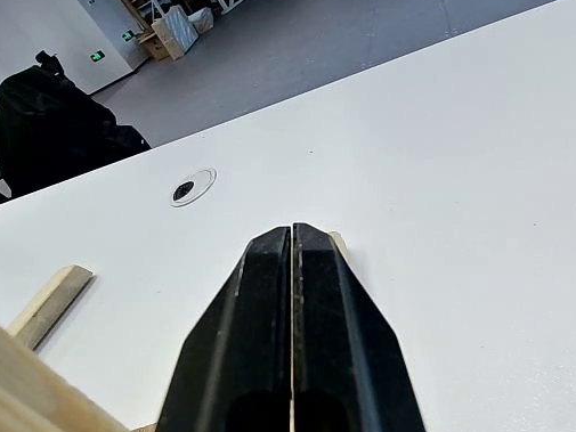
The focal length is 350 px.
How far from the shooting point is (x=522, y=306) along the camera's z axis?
5.93 inches

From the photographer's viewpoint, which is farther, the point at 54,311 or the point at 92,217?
the point at 92,217

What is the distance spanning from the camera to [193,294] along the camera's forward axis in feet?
0.818

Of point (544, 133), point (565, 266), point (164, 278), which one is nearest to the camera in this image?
point (565, 266)

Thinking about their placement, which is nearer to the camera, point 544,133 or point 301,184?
point 544,133

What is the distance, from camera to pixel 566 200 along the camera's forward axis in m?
0.174

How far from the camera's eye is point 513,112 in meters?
0.231

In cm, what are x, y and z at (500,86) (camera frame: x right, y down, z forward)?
(15.4, -9.5, 25.5)

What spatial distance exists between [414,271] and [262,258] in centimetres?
13.3

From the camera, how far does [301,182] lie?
0.286 meters

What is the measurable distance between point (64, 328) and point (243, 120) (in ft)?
0.966

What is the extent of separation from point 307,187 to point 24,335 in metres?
0.264

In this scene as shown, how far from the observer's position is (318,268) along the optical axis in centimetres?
7.1

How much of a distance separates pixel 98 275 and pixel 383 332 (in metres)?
0.341

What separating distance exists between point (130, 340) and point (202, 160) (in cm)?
23.0

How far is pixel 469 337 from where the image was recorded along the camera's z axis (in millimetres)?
151

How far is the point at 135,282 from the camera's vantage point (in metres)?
0.297

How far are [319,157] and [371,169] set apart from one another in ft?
0.183

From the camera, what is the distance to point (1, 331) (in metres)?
0.114

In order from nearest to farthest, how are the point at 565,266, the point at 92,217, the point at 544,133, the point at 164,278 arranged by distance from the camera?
the point at 565,266 < the point at 544,133 < the point at 164,278 < the point at 92,217

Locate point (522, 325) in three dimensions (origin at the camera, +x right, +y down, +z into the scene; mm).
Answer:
(97, 46, 145)

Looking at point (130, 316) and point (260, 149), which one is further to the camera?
point (260, 149)

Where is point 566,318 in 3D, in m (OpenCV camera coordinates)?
(0.111, 0.041, 0.140)
